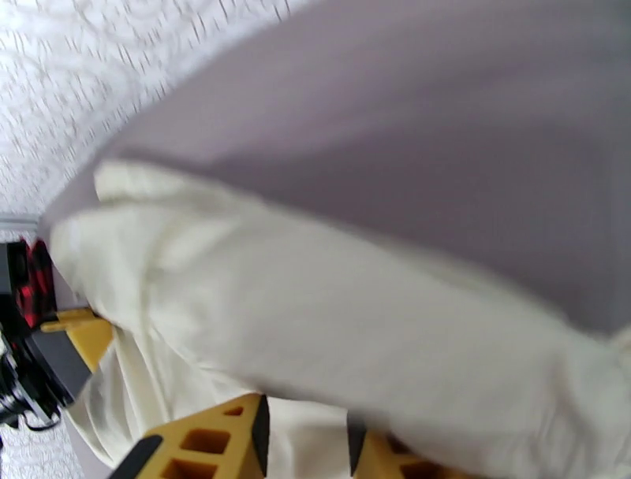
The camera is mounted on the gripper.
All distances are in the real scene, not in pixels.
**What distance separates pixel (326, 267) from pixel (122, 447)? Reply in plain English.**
A string stretched from pixel (326, 267) to pixel (122, 447) would measure 249 millimetres.

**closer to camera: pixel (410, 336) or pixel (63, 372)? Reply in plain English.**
For pixel (410, 336) versus pixel (63, 372), closer to the camera is pixel (410, 336).

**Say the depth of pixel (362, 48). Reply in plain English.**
The distance between the lens and pixel (362, 48) is 146 millimetres.

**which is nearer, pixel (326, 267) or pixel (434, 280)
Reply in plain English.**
Between pixel (326, 267) and pixel (434, 280), the lens is nearest to pixel (434, 280).

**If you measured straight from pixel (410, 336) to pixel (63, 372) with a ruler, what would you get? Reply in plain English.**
Pixel (410, 336) and pixel (63, 372) sit about 231 millimetres from each other.

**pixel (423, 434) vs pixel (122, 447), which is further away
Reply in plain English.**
Of pixel (423, 434) and pixel (122, 447), the camera is farther from pixel (122, 447).

